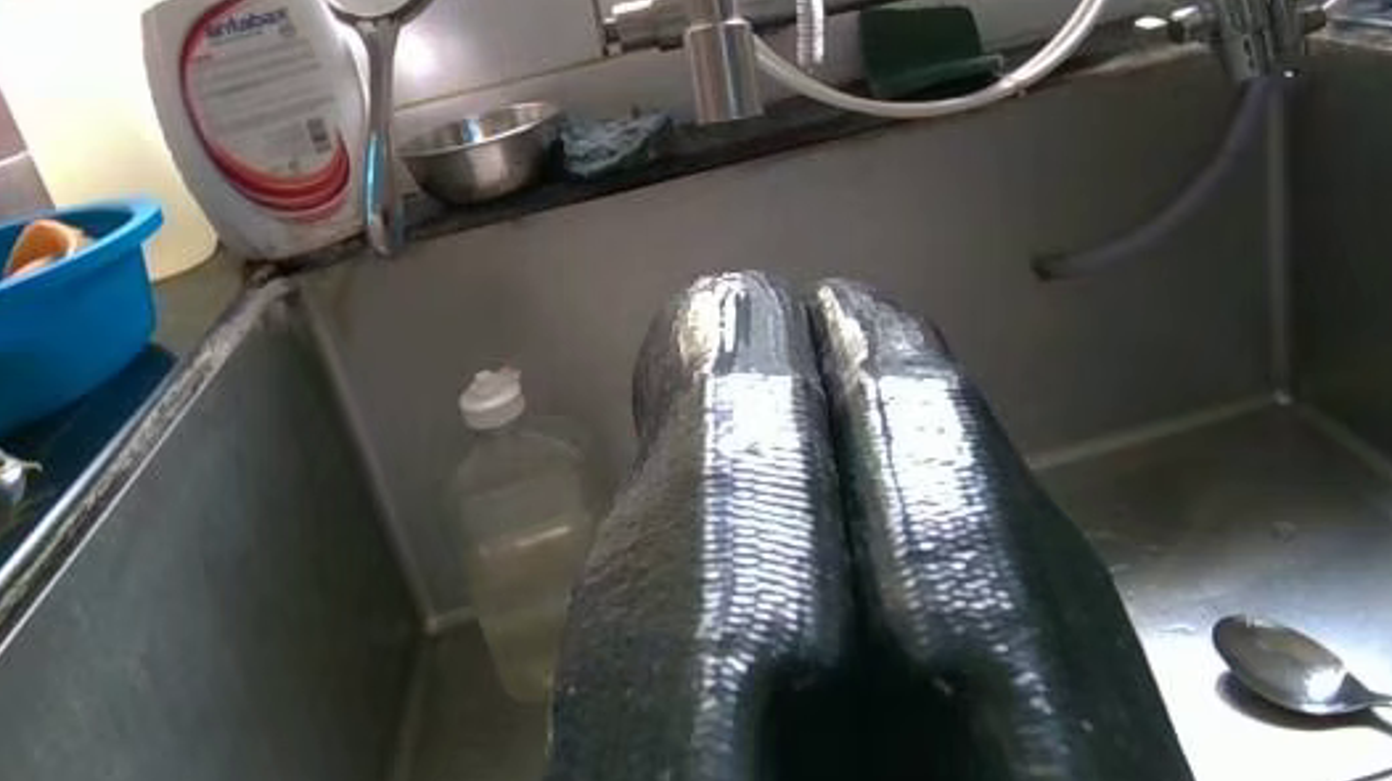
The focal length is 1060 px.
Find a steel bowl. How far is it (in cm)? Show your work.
Pixel: (490, 154)
Endpoints: (416, 179), (557, 132)
Span in the image = sqrt((557 - 416)^2 + (179 - 132)^2) = 149 px
Physical span ≈ 7.4 cm
Distance from the camera = focal length * physical span / span in the image = 1060 * 7.4 / 149 = 52.6 cm
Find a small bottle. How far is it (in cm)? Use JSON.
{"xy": [520, 480], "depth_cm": 49.4}
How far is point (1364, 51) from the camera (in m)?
0.490
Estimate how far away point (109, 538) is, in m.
0.316
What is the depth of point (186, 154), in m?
0.500
